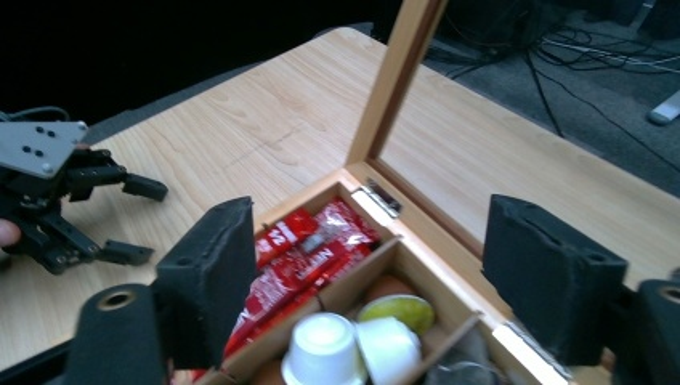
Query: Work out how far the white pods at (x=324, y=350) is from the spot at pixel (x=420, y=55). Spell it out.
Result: nineteen centimetres
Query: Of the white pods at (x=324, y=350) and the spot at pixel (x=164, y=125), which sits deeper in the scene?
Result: the spot at pixel (x=164, y=125)
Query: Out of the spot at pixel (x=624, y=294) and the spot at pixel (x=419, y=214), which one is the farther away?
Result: the spot at pixel (x=419, y=214)
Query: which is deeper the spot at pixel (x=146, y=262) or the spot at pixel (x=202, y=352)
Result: the spot at pixel (x=146, y=262)
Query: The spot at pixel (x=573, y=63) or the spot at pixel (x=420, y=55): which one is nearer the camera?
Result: the spot at pixel (x=420, y=55)
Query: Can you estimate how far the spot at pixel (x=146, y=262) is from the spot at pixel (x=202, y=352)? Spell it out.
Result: thirty-one centimetres
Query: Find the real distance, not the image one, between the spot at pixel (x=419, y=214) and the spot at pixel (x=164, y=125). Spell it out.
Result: thirty-seven centimetres
